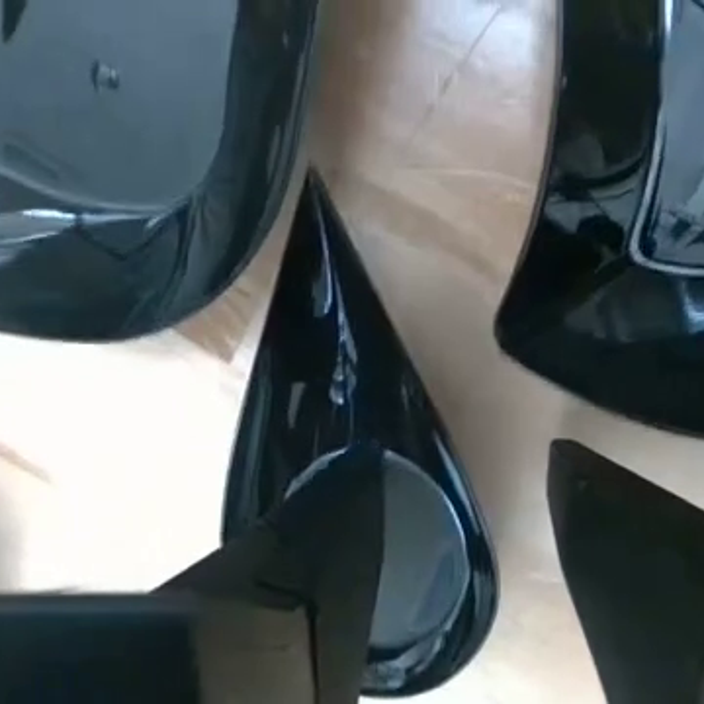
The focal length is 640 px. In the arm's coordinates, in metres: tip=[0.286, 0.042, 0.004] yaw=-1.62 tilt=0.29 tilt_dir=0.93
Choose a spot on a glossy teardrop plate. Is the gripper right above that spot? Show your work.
Glossy teardrop plate: pixel (429, 538)
Where the gripper would land: (475, 447)
Offset right in the picture ≈ -0.007 m
Offset up in the picture ≈ -0.015 m
Picture right, in the arm's axes = (cos(yaw), sin(yaw)) = (cos(-1.62), sin(-1.62)) = (-0.049, -0.999)
Picture up, in the arm's axes = (-sin(yaw), cos(yaw)) = (0.999, -0.049)
Move = offset right × picture right + offset up × picture up = -0.007 × (-0.049, -0.999) + (-0.015) × (0.999, -0.049) = (-0.015, 0.008) m
Target = tip + move = (0.286, 0.042) + (-0.015, 0.008) = (0.271, 0.050) m
Distance to move = √((-0.015)² + 0.008²) = 0.017 m
Lined up (within 0.02 m)? 0.017 < 0.02, so yes
